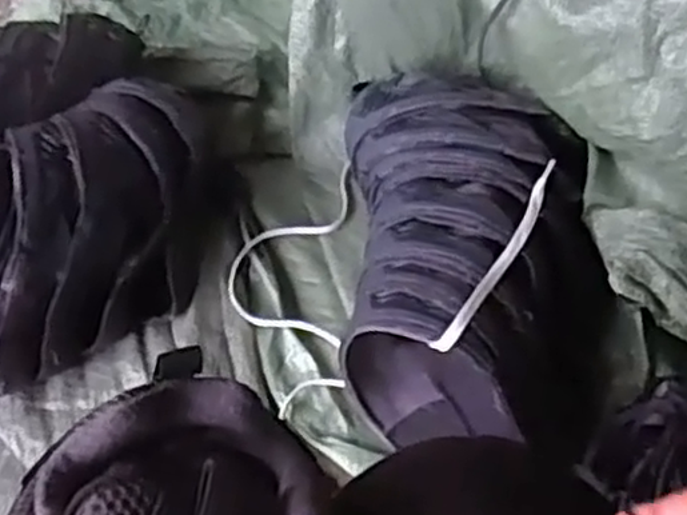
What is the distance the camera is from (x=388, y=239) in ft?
2.483

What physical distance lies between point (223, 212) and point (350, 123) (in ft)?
0.498

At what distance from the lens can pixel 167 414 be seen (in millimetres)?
338

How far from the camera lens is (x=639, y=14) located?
26.00 inches

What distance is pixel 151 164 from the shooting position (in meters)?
0.797

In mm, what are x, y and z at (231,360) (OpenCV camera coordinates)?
(-100, 92, 821)

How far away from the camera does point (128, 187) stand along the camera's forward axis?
0.786 m

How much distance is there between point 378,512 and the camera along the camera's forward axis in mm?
336

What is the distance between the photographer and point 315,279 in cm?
86.9

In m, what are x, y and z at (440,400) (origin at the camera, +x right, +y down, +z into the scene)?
(0.082, 0.121, 0.767)

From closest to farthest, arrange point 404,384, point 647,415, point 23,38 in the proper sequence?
point 647,415
point 404,384
point 23,38

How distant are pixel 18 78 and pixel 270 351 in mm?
342

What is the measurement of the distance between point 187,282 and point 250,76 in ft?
0.845

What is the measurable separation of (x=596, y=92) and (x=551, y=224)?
11.3 cm

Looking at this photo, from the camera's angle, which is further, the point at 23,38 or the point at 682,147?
the point at 23,38

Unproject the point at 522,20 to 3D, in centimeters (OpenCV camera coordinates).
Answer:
(14.6, -19.3, 74.3)

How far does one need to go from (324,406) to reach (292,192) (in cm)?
24.5

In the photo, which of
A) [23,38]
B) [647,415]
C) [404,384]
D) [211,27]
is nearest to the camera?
[647,415]

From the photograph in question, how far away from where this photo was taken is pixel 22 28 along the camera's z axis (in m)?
0.874

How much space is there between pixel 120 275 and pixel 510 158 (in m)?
0.350

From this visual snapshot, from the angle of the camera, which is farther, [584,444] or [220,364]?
[220,364]

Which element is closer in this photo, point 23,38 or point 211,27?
point 23,38

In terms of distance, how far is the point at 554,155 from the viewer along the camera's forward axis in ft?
2.604
